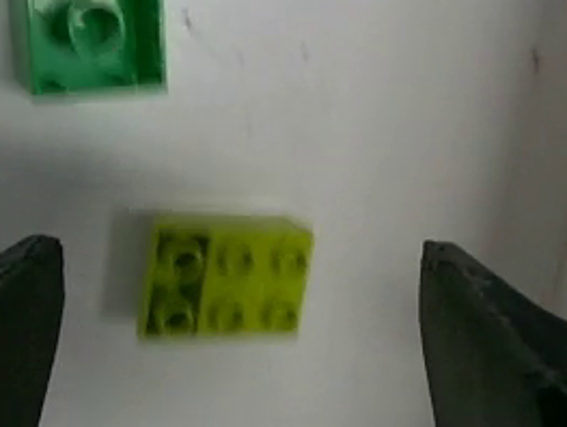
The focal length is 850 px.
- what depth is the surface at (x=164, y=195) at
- 23.3 cm.
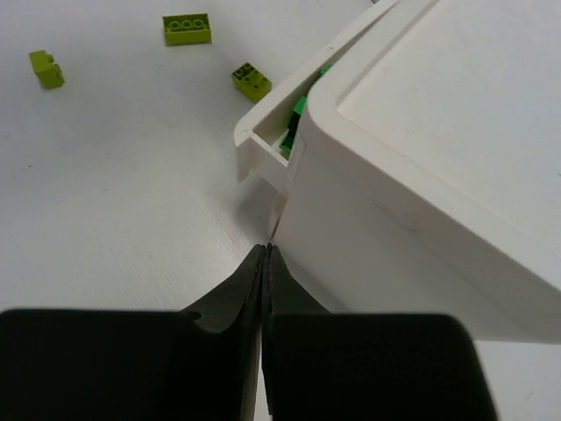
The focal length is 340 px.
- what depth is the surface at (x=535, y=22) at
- 23.2 cm.
